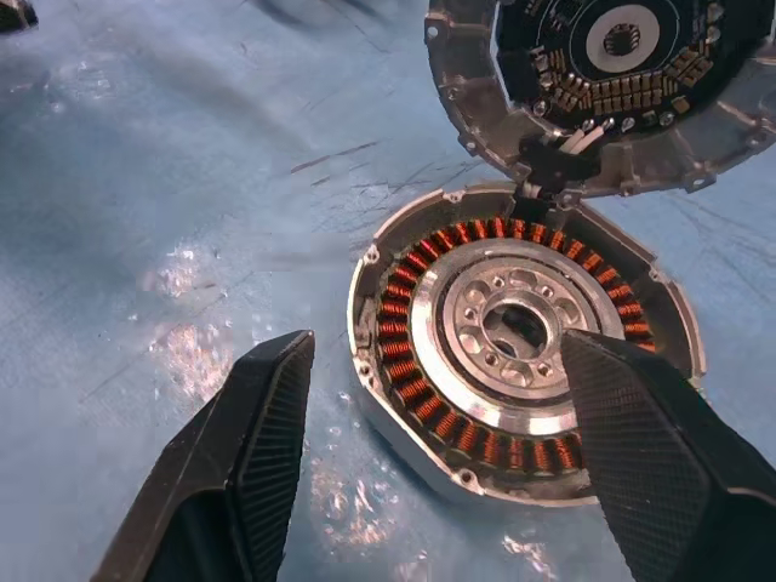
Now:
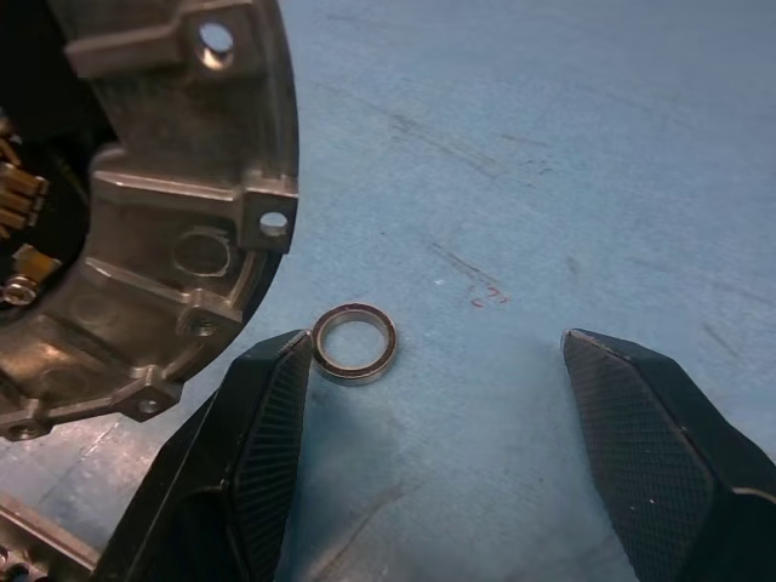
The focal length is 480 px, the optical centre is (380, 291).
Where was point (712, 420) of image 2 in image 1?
on the gripper
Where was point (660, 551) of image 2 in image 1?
on the gripper
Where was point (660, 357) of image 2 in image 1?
on the gripper
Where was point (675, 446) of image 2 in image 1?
on the gripper
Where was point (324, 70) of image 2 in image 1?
out of view
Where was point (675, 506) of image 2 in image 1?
on the gripper
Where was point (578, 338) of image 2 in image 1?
on the gripper
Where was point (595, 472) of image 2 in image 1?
on the gripper
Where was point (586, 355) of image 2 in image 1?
on the gripper
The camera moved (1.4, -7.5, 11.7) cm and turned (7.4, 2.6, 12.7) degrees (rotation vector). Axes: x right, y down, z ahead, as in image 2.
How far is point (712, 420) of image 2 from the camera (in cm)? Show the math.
Same point in image 1: it moves with the camera, so can't triangulate
Estimated depth ≈ 6.7 cm
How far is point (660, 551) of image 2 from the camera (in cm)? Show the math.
Same point in image 1: it moves with the camera, so can't triangulate
Estimated depth ≈ 6.9 cm
